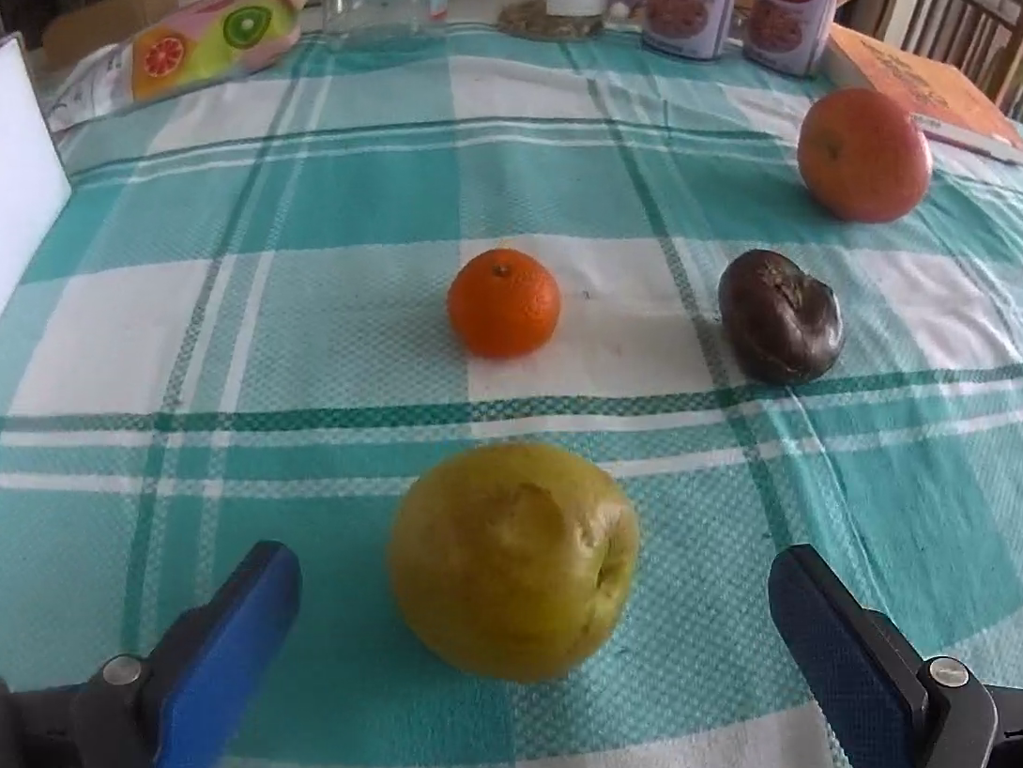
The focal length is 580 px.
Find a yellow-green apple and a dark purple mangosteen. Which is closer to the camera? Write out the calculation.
Yellow-green apple: at (513, 558), depth ≈ 9.6 cm
Dark purple mangosteen: at (781, 316), depth ≈ 16.7 cm
Depths: 9.6 < 16.7
Answer: yellow-green apple
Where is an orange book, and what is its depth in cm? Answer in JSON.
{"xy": [929, 100], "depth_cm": 34.1}
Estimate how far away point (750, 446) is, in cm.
16.4
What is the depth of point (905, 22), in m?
1.558
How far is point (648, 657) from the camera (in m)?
0.128
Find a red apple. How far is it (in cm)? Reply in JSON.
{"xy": [865, 154], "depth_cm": 21.2}
